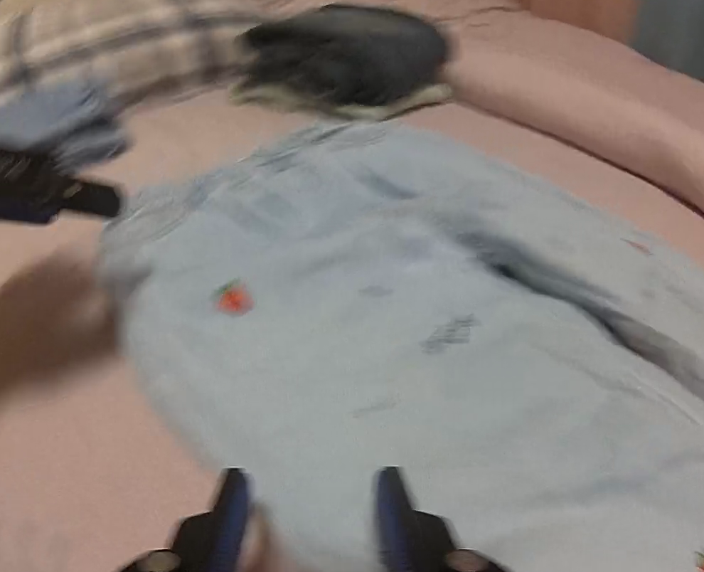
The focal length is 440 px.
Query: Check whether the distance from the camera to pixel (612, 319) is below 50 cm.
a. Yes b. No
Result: a
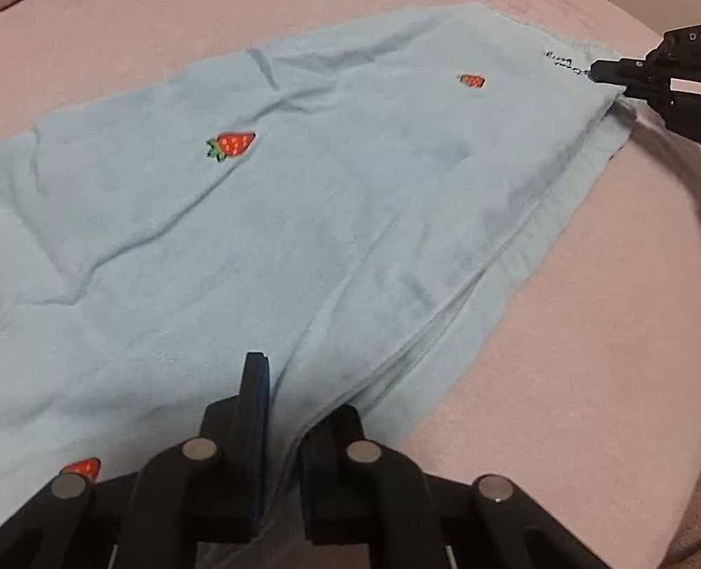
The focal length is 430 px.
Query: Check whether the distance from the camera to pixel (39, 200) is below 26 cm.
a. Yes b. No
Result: a
